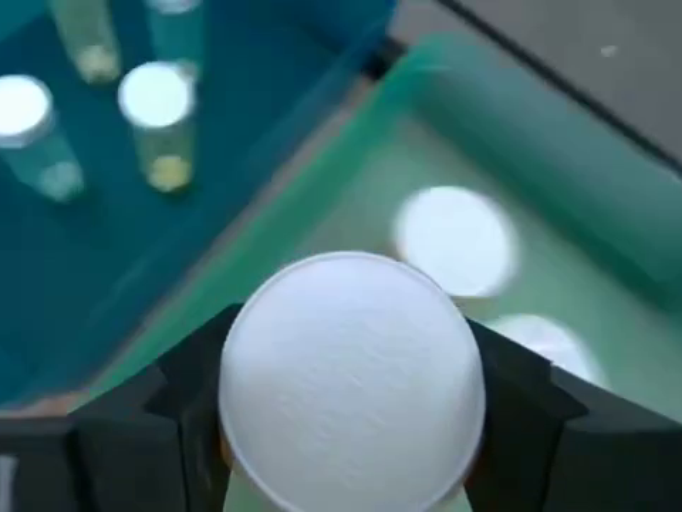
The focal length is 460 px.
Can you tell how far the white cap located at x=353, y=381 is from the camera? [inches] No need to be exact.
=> 3 in
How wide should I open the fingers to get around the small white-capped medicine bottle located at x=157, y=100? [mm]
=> 25 mm
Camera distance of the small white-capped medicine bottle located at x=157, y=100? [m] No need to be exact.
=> 0.19 m
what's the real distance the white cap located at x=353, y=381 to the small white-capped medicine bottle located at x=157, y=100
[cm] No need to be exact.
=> 15 cm
